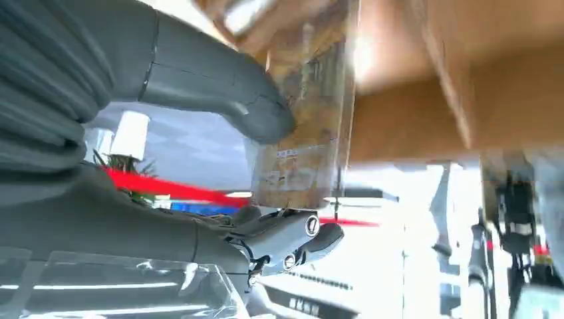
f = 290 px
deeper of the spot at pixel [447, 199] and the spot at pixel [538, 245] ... spot at pixel [447, 199]
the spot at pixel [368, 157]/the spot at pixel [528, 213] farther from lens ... spot at pixel [528, 213]
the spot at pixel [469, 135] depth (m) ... 0.15
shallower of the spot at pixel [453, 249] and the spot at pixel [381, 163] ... spot at pixel [381, 163]
